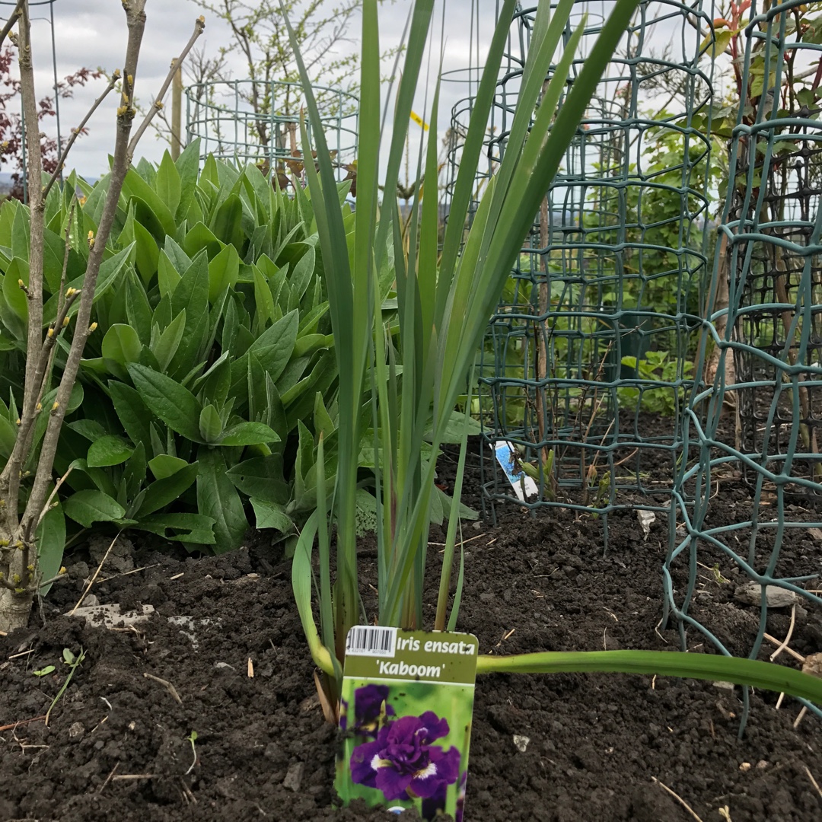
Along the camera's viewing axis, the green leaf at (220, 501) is 98.6 centimeters out.
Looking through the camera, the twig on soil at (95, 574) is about 88.7 centimeters away.
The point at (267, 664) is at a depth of 78.9 centimeters.
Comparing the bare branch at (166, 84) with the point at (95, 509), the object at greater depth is the point at (95, 509).
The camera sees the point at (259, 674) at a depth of 78.2 centimeters.
